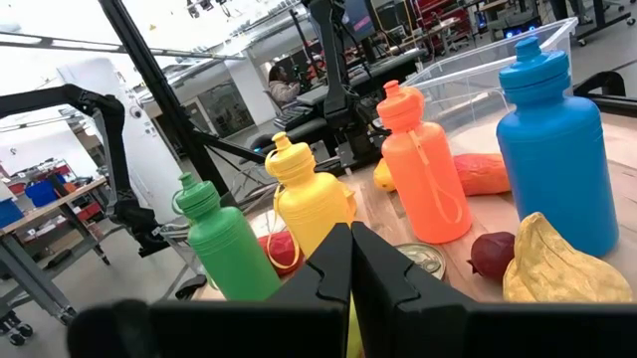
How far is the surface at (262, 203) away from the surface at (485, 120)?
(A) 528 mm
(B) 841 mm
(C) 1342 mm
(A) 528 mm
How far back from the lens is the surface at (478, 224)?
(A) 395 mm
(B) 194 mm
(A) 395 mm
Find the real distance, not the image one, between the surface at (60, 156) and the surface at (619, 32).
(A) 10429 mm
(B) 14698 mm
(C) 7400 mm
(C) 7400 mm
Let me know the depth of the surface at (262, 203).
(A) 813 mm
(B) 1271 mm
(A) 813 mm
Need depth of the surface at (339, 90) from the camera.
(A) 705 mm
(B) 2931 mm
(C) 1438 mm
(A) 705 mm
